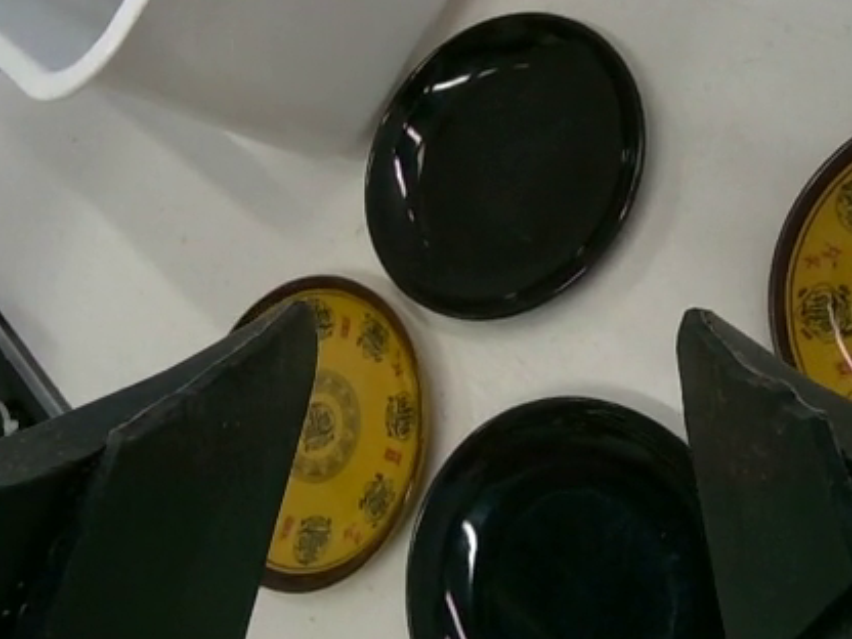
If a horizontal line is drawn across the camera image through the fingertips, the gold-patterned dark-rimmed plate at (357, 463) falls below it.
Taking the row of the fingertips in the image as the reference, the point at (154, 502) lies below it.
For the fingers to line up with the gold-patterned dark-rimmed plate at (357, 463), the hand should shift 7.7 cm to the left.
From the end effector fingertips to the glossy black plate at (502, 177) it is 23.9 cm.
